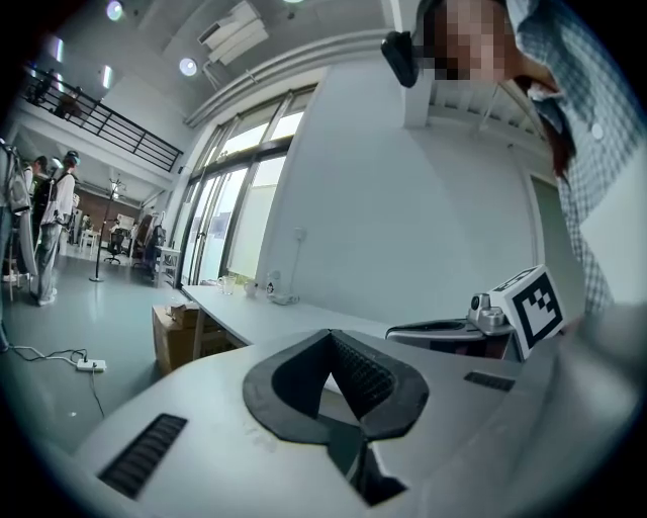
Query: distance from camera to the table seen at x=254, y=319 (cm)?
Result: approx. 54.6cm
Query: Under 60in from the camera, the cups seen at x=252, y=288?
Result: yes
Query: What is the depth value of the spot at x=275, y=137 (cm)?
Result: approx. 205.9cm
